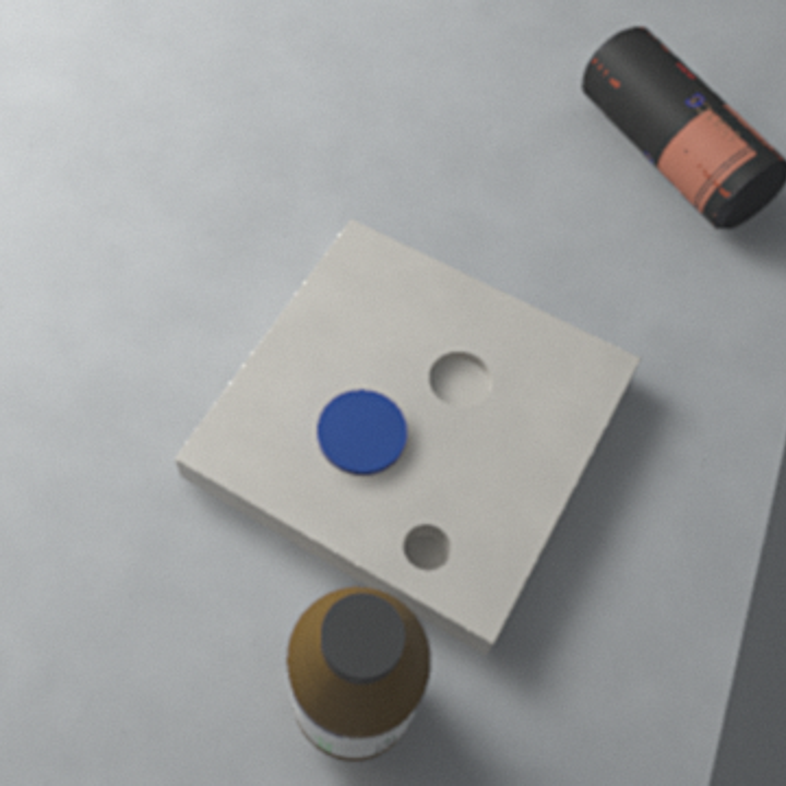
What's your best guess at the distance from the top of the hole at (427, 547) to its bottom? 17 millimetres.
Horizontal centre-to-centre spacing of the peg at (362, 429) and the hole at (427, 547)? 68 millimetres.
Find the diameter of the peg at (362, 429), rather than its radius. 46 millimetres.
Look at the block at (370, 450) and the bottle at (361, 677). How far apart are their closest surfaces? 22 millimetres.
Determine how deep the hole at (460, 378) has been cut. 8 millimetres.
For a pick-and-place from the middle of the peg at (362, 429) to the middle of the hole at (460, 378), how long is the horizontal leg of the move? 62 millimetres.
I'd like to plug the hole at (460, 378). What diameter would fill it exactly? 34 millimetres.
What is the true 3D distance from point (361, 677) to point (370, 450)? 163 millimetres.
